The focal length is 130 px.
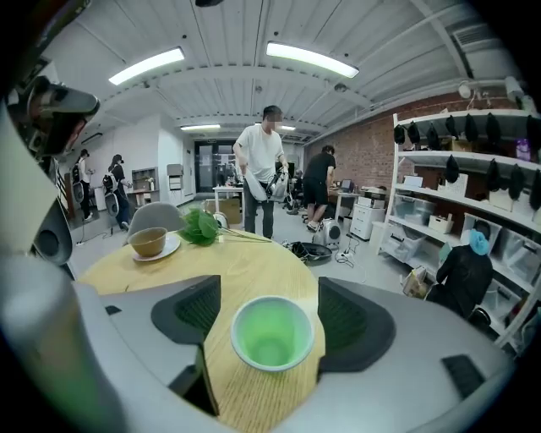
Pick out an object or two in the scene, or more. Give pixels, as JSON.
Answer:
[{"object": "green cup", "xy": [272, 334]}]

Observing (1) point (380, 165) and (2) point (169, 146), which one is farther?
(2) point (169, 146)

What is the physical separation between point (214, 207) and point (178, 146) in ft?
10.126

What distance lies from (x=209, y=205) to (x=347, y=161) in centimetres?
340.7

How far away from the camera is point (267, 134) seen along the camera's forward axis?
1.365 metres

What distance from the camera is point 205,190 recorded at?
16.745ft

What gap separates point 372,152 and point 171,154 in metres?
5.252

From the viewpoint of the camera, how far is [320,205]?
209.3 centimetres

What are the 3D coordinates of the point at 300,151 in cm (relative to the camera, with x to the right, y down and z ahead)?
(137.4, -258.9, 496.8)

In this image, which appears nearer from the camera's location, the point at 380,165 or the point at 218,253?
the point at 218,253

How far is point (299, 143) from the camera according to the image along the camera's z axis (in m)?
4.853

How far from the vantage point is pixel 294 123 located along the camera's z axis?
3.480 m

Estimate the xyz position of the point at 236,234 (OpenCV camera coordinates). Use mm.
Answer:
(-112, 76, 435)

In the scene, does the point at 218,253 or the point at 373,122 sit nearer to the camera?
the point at 218,253

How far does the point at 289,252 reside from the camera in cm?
36.0

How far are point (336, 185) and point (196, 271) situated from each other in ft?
12.096

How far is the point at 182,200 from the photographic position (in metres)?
4.023

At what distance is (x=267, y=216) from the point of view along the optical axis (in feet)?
5.661
